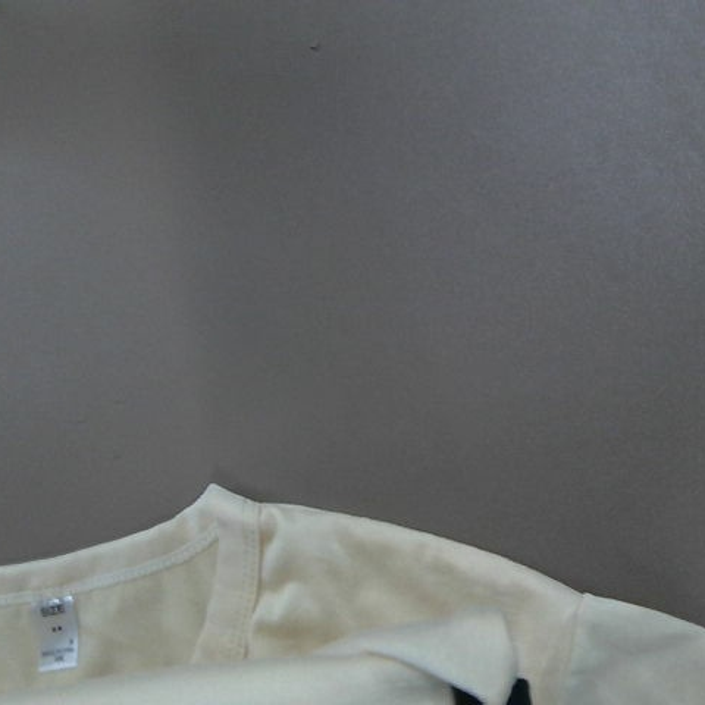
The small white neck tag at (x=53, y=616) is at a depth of 26 cm.
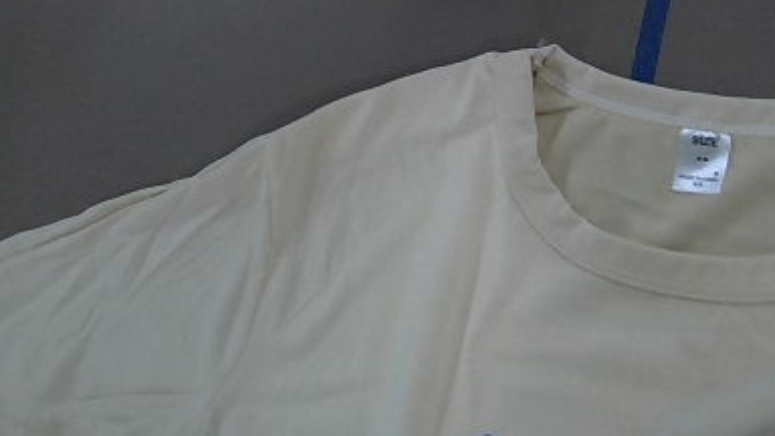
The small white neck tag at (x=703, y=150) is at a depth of 38 cm.
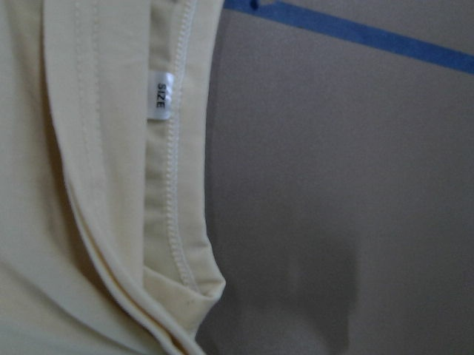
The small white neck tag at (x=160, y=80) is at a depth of 15 cm.
